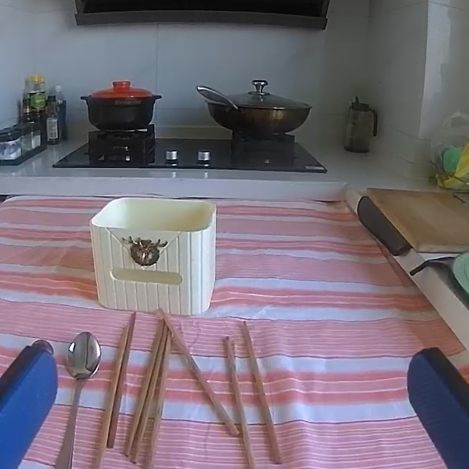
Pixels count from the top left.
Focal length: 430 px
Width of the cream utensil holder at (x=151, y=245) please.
About 16.2 centimetres.
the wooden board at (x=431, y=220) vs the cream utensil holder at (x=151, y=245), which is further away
Probably the wooden board.
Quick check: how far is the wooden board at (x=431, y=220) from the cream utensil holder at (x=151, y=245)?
52.5 centimetres or so.
